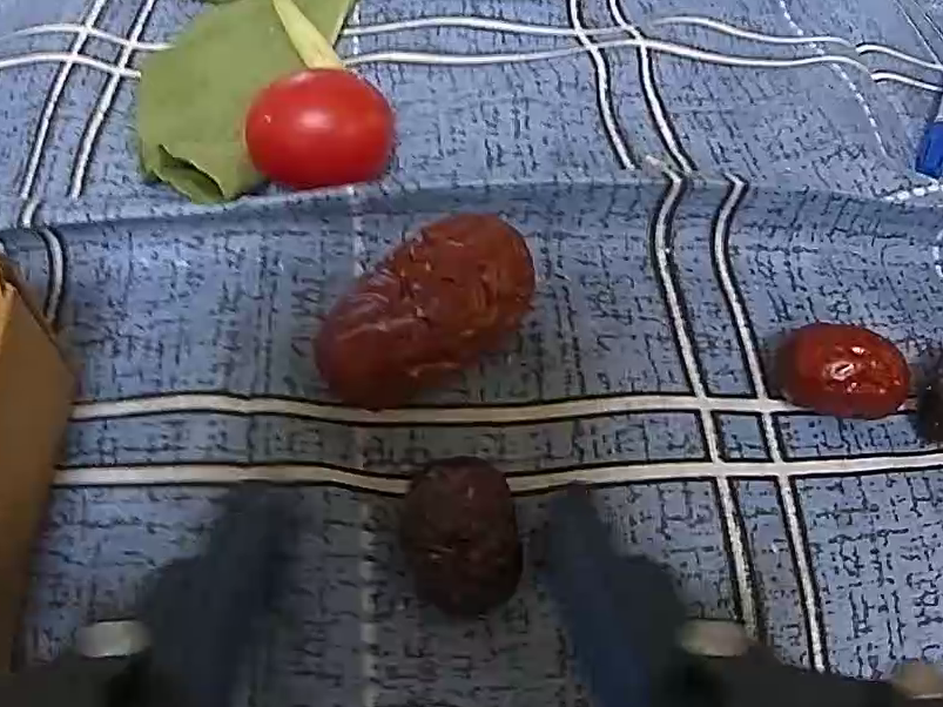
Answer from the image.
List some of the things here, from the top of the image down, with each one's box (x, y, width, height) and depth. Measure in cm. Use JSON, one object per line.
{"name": "red tomato", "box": [244, 69, 151, 120], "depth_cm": 15.2}
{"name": "dried red date", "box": [315, 214, 221, 194], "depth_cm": 12.9}
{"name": "dried red date", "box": [780, 324, 131, 94], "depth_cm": 12.7}
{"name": "dark brown fruit", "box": [399, 458, 124, 159], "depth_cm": 11.3}

